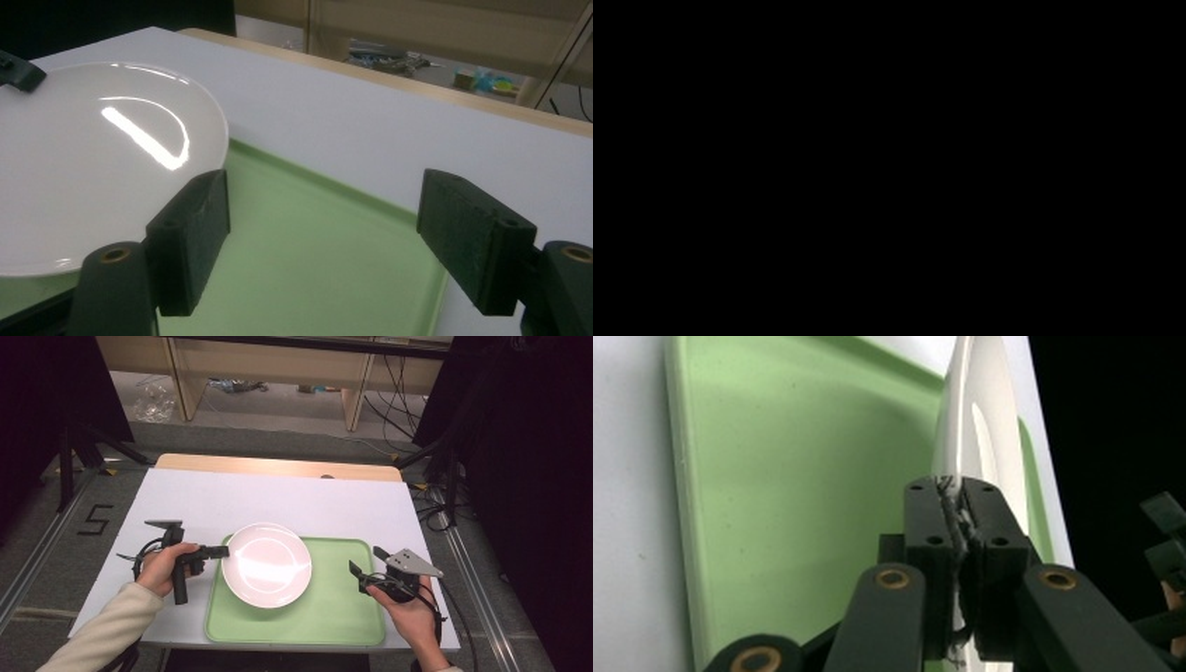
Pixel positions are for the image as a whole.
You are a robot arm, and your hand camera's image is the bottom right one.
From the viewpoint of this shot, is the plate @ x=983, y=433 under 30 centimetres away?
yes
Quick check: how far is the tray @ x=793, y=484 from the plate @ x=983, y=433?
11.8 centimetres
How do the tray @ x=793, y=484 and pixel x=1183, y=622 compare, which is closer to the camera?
the tray @ x=793, y=484
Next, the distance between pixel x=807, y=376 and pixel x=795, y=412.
2.0 centimetres
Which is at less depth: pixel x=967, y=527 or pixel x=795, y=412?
pixel x=967, y=527
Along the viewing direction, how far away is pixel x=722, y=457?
14.3 centimetres
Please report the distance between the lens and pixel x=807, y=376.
18.3 centimetres
